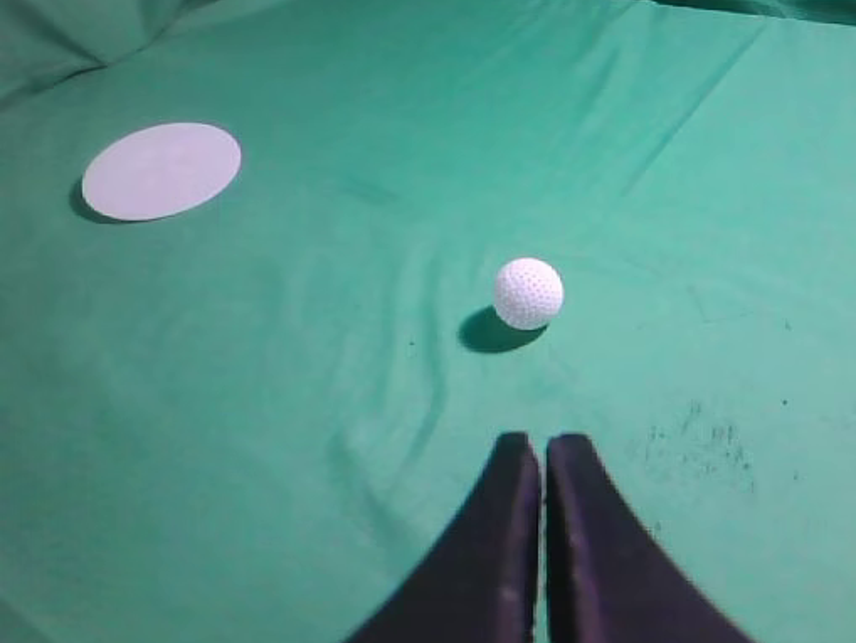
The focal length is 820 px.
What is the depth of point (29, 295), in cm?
55.8
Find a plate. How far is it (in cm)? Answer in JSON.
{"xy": [162, 172], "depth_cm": 65.8}
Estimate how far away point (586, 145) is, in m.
0.618
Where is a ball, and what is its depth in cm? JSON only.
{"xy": [525, 293], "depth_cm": 44.1}
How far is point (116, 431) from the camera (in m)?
0.448
